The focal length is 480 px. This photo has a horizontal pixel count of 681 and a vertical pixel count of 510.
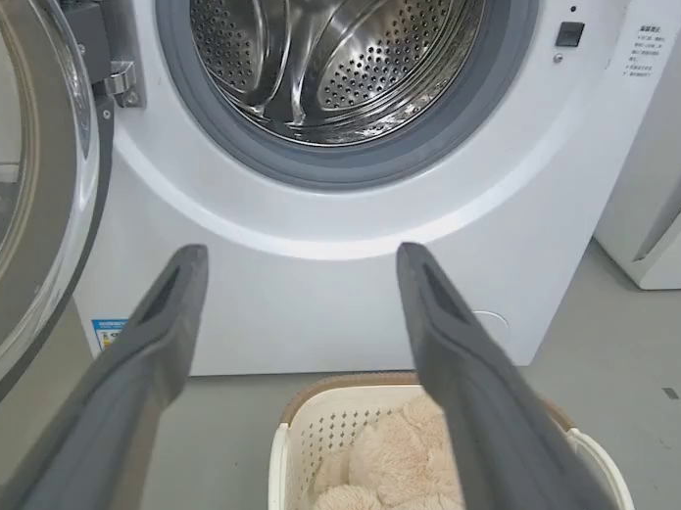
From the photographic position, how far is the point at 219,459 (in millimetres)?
598

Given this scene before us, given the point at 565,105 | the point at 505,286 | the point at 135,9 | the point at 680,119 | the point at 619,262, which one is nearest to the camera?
the point at 135,9

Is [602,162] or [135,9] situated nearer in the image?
[135,9]

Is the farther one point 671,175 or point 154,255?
point 671,175

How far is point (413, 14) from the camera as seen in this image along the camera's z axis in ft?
2.363

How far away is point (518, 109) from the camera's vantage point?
1.614ft

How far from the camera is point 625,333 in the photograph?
838 millimetres

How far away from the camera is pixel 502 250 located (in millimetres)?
579

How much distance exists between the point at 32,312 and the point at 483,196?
0.447 m

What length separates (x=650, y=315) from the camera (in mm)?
878

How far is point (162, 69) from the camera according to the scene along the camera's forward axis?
0.428 meters

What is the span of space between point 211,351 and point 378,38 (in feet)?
1.784

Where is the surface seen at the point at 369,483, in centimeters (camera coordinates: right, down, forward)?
(2.7, 22.7, 48.8)

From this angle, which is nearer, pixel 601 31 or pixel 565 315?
pixel 601 31

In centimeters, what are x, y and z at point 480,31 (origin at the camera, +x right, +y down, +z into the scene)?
(13.5, -21.7, 45.9)

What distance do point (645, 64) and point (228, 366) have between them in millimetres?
590

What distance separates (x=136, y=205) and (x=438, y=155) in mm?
322

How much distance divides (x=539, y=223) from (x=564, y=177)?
61mm

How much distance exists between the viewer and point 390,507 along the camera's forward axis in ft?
1.537

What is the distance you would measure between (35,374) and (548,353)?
78.0 centimetres

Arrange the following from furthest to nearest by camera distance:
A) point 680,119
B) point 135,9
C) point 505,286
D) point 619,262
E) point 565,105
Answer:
point 619,262
point 680,119
point 505,286
point 565,105
point 135,9

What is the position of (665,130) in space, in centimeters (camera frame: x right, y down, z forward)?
(54.9, -21.1, 81.8)

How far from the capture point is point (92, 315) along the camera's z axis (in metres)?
0.570
